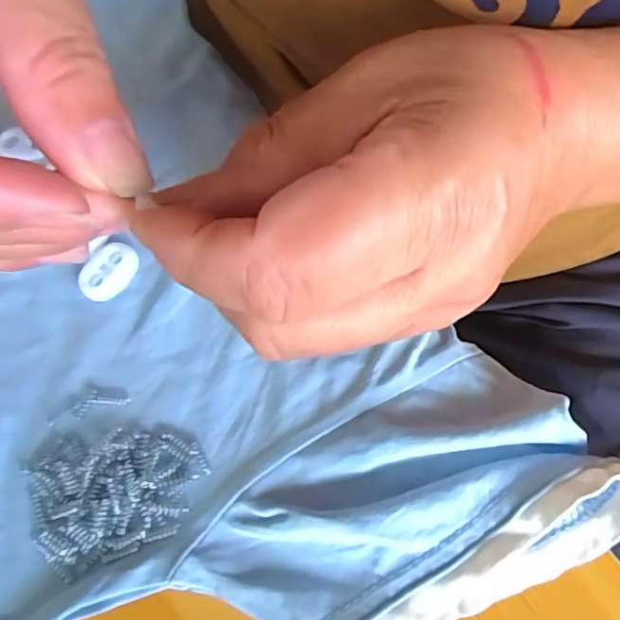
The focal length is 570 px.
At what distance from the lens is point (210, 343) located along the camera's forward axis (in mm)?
208

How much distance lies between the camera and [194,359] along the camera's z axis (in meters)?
0.208

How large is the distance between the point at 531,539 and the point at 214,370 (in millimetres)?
117

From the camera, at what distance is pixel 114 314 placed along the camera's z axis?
0.713ft

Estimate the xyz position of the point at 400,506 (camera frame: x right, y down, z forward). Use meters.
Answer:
(0.028, 0.060, 0.171)

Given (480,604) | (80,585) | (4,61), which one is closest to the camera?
(4,61)

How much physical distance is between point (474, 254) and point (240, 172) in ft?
0.186

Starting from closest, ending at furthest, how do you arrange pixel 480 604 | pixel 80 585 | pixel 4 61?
pixel 4 61 < pixel 480 604 < pixel 80 585

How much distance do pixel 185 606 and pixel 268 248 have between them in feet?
0.438

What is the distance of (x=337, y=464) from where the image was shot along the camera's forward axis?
183mm

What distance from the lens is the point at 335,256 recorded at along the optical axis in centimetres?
10.7

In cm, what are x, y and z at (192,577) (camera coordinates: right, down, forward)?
(-3.4, 8.2, 18.2)

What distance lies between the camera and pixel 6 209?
0.121 meters

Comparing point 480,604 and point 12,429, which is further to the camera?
point 12,429

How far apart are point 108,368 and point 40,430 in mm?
29

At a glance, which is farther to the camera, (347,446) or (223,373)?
(223,373)

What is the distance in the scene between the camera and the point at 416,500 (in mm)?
171

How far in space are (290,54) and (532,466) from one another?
17.3cm

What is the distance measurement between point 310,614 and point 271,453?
0.049 metres

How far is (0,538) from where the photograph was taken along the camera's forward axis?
198 millimetres

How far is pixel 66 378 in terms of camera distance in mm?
212

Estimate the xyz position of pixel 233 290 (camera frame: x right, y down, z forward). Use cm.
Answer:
(-1.4, -0.4, 11.3)
